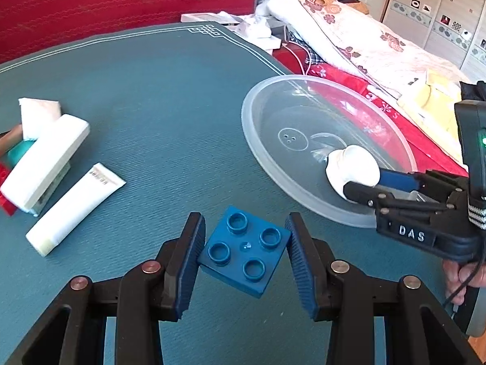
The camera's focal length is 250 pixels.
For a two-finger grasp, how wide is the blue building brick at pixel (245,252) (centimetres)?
approx. 3.2 cm
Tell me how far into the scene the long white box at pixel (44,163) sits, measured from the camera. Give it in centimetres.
approx. 16.5 cm
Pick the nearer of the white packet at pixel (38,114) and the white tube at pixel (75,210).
the white tube
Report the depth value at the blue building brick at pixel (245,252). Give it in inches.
approx. 4.0 in
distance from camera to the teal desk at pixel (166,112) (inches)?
approx. 11.3 in
